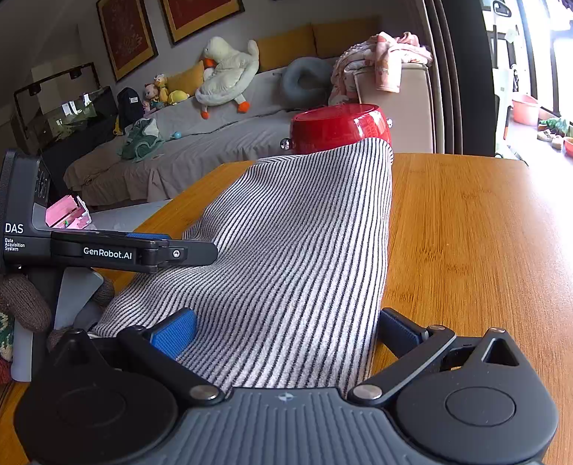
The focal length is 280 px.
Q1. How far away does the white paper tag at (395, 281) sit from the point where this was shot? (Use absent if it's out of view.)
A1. absent

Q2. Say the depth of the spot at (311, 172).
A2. around 227 mm

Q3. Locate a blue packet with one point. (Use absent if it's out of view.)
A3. absent

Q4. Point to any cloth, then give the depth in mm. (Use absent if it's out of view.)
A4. (293, 254), 155 mm

